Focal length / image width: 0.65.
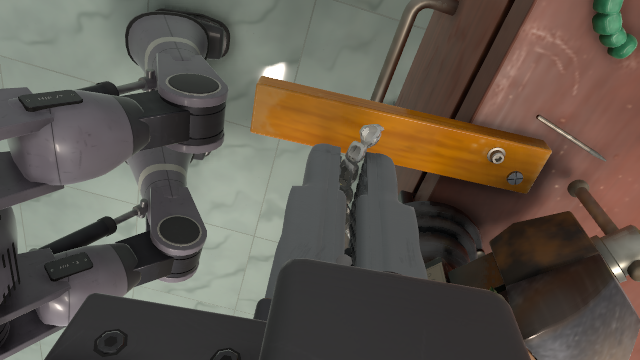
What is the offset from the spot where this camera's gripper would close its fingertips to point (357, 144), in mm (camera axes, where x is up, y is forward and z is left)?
(12, -12, -3)

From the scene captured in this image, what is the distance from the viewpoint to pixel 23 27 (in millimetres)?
1071

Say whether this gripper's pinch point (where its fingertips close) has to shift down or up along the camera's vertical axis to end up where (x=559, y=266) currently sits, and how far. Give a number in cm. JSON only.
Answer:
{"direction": "down", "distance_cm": 3.4}

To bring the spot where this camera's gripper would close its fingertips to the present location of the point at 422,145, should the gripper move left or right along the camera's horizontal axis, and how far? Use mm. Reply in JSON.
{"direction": "right", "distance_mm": 40}

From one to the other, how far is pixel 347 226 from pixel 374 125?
0.041 m

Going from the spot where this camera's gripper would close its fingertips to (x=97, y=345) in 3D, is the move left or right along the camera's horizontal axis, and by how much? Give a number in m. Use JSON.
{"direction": "left", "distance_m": 0.043}

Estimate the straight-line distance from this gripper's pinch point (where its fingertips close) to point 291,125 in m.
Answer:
0.059

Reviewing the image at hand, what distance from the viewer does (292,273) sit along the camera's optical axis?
5.3 centimetres

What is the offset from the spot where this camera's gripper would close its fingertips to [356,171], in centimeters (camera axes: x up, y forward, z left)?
(0.3, -0.7, -0.3)

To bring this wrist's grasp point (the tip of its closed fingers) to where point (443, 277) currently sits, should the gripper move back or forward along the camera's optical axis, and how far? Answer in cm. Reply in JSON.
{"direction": "forward", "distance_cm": 4.0}

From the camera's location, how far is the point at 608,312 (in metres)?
0.152

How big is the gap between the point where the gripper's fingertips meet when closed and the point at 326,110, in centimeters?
5.4

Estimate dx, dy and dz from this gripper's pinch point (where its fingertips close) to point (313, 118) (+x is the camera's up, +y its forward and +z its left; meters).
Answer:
(0.030, 0.045, 0.013)

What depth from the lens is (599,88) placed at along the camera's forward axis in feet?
0.644

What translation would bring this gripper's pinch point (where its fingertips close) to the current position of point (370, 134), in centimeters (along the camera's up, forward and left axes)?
(1.6, -0.8, -0.8)

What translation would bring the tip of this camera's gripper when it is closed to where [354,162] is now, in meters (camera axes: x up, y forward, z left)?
(0.006, -0.013, -0.002)

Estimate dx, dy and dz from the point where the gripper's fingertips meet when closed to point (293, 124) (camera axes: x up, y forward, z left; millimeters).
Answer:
(27, 47, 23)

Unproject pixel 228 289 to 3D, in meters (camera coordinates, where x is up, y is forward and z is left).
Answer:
(-0.399, 1.539, 0.333)
